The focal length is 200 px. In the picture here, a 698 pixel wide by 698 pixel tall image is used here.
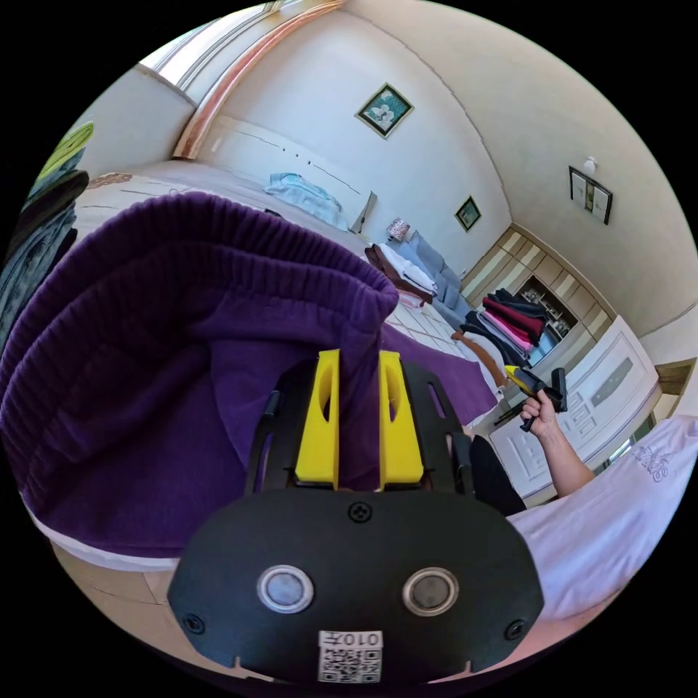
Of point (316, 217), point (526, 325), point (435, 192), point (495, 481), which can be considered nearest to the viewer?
point (495, 481)

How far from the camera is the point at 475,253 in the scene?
13.060 feet

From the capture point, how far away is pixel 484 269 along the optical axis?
420.5 centimetres

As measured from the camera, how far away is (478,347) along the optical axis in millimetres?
1098

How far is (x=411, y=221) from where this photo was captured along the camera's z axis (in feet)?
9.342

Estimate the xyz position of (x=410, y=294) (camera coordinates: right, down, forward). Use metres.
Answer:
(0.300, -0.315, 0.984)

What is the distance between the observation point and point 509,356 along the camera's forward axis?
38.44 inches

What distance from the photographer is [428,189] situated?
2439mm

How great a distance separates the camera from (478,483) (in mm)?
526

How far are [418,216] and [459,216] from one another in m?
1.035

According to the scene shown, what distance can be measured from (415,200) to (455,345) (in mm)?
2750

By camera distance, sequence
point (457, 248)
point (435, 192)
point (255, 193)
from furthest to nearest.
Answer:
point (457, 248) > point (435, 192) > point (255, 193)

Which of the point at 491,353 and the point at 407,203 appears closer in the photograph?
the point at 491,353

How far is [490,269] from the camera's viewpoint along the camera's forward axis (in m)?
4.096

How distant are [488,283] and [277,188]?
4918 millimetres

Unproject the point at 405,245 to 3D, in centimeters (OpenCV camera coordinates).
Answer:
(84.7, -173.2, 286.3)

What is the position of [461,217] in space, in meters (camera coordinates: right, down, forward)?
(2.117, -2.658, 3.050)

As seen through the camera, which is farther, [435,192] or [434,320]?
[435,192]

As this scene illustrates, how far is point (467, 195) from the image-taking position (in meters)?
2.667

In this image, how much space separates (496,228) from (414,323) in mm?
5005

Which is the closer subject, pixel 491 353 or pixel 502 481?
pixel 502 481

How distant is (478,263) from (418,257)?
2847 millimetres

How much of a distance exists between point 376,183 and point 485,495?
327.4 cm
